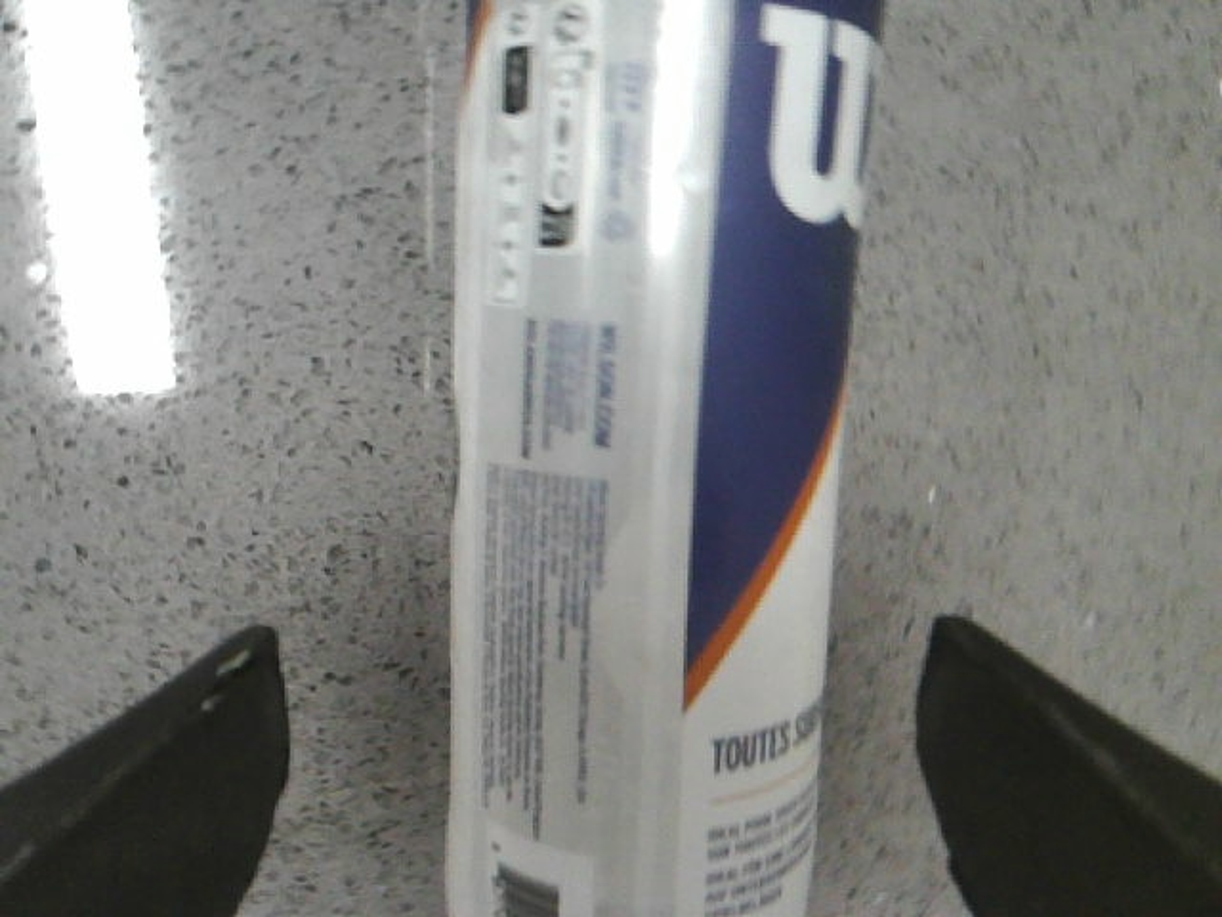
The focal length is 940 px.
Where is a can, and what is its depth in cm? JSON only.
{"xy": [663, 151], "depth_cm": 13.9}
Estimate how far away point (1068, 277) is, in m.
0.249
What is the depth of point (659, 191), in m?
0.140
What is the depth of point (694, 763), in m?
0.160
